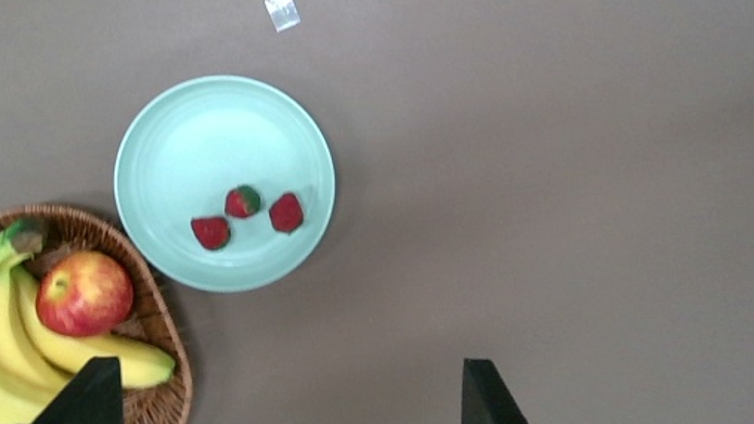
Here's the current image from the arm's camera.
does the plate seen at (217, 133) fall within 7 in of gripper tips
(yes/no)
No
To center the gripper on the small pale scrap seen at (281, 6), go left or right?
left
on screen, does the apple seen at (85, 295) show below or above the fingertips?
Above
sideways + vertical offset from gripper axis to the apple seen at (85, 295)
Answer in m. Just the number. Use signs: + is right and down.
-0.198, 0.086
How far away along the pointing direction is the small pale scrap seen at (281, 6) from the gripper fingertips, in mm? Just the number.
374
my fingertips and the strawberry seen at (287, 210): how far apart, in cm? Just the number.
35.9
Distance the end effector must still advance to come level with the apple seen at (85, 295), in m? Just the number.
0.316
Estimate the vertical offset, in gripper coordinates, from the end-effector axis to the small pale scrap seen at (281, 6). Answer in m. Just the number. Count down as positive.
-0.163
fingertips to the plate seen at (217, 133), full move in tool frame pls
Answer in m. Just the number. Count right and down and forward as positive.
-0.094, -0.049, 0.375
